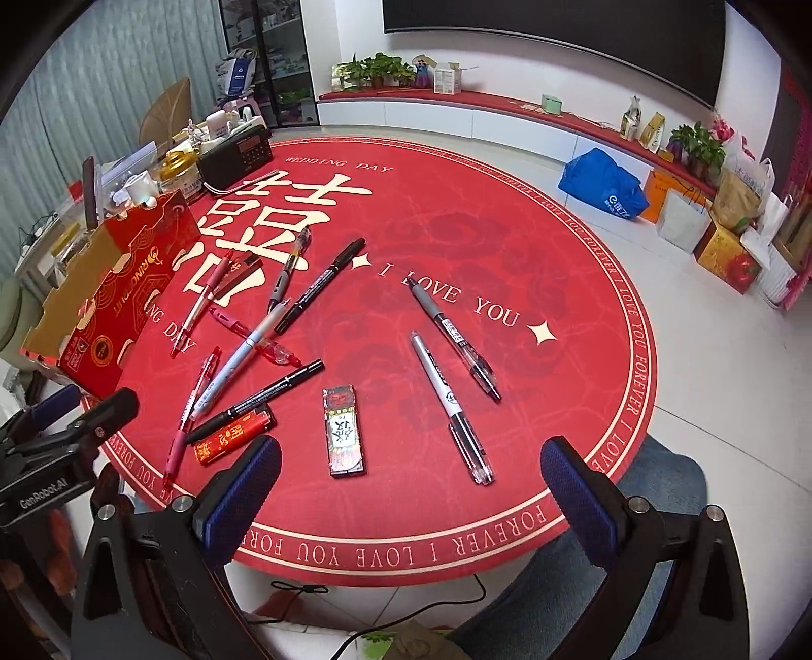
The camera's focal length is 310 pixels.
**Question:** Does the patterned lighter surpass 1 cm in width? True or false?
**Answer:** true

